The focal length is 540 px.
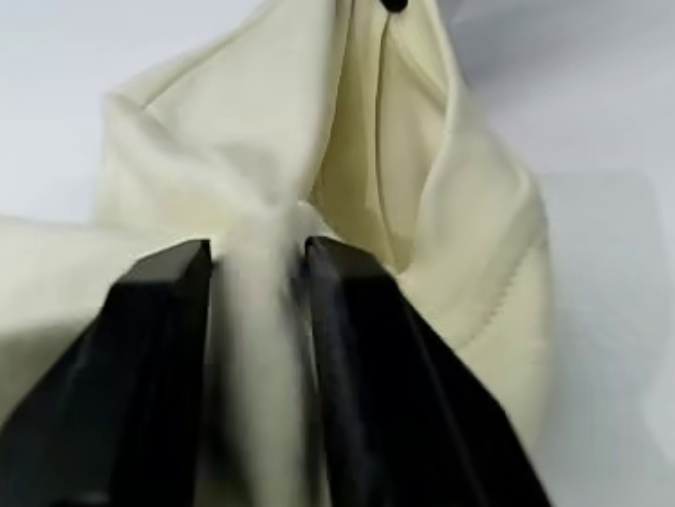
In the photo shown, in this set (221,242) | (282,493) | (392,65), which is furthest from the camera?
(392,65)

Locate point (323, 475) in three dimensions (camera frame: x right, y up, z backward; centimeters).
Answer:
(-0.2, -3.2, -7.8)

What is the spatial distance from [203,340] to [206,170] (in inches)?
2.56

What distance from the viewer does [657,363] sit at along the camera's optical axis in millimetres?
131

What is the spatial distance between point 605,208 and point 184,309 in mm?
119

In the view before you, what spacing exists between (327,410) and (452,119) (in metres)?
0.09

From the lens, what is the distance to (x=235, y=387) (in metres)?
0.08

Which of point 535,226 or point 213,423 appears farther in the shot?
point 535,226

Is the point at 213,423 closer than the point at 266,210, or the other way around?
the point at 213,423

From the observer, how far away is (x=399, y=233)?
0.439 ft

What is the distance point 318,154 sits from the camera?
0.13m

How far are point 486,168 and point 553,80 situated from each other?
0.199ft

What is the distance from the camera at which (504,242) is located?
0.420 feet

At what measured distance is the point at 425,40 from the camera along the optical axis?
0.14m

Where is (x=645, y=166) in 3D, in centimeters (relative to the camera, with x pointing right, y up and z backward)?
(8.1, 2.3, -15.1)

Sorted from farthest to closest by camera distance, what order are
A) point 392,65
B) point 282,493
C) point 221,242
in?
point 392,65 → point 221,242 → point 282,493

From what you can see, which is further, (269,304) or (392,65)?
(392,65)

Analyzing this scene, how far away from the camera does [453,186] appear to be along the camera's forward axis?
0.13m

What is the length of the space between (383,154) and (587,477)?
0.09 metres

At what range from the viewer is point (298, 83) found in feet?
0.47

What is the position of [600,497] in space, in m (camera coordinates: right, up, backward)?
(0.055, -0.052, -0.122)

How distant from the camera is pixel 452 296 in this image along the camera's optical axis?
0.12 m

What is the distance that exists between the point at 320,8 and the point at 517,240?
8.4 centimetres
